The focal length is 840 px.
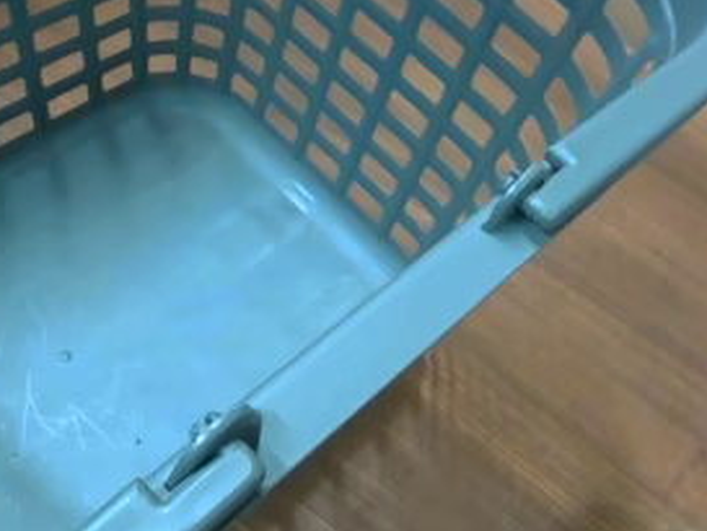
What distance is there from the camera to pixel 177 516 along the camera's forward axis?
142mm

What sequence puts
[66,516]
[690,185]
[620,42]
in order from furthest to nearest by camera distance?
[690,185], [66,516], [620,42]

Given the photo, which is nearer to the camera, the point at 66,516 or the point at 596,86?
the point at 596,86

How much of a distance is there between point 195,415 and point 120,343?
0.055 meters

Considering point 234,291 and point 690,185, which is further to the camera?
point 690,185

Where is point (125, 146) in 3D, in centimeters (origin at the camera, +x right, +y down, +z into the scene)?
(-13.2, -6.8, 49.1)

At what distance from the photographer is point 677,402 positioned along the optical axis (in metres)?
0.520

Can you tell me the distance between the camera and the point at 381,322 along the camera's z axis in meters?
0.181

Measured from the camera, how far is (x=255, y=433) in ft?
0.518

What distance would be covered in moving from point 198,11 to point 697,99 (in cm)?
31.9

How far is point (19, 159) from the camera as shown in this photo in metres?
0.464

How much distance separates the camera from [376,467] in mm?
453

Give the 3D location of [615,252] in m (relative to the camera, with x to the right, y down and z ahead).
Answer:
(0.177, -0.008, 0.576)

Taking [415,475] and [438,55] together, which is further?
[415,475]

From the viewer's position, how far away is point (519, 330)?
523 millimetres

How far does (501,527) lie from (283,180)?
0.234 metres

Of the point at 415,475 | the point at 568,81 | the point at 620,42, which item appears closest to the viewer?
the point at 620,42

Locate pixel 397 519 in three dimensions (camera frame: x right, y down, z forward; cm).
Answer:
(2.3, 13.6, 43.9)

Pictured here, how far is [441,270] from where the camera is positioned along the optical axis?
192 mm

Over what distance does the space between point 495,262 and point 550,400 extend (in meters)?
0.327

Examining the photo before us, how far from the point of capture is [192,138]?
505 millimetres

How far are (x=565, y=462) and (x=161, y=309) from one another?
9.63 inches

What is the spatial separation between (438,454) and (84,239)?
228mm
